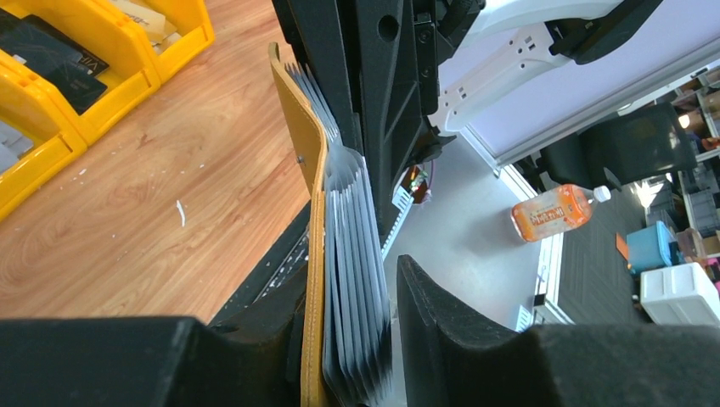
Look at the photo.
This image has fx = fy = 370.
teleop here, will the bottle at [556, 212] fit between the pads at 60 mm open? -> No
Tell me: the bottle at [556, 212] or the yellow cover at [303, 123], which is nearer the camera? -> The yellow cover
